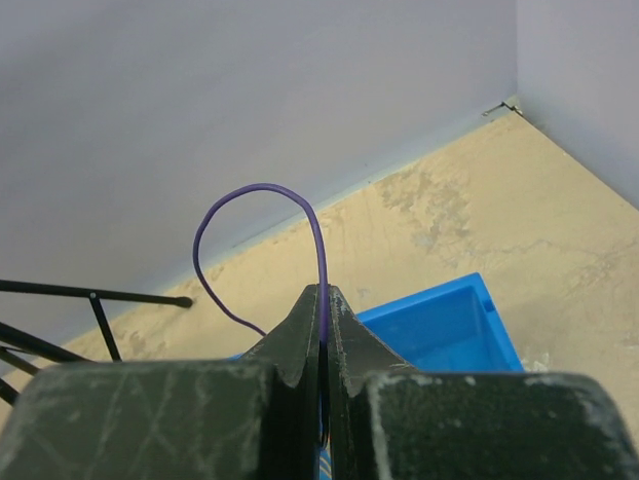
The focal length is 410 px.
Q1. For the point at (75,99) and the point at (430,327), which is farther from the camera?
A1. the point at (75,99)

Q2. Depth estimate for the point at (290,150), please. In millimeters, please.
A2. roughly 620 mm

Q3. Say which is nearer to the lens: the point at (458,247) or the point at (35,426).
A3. the point at (35,426)

Q4. Distance of the point at (251,62) from the lens? In millimeters, please.
A4. roughly 519 mm

Q5. Camera-to-point at (511,171) range? In millimeters, please.
A5. roughly 565 mm

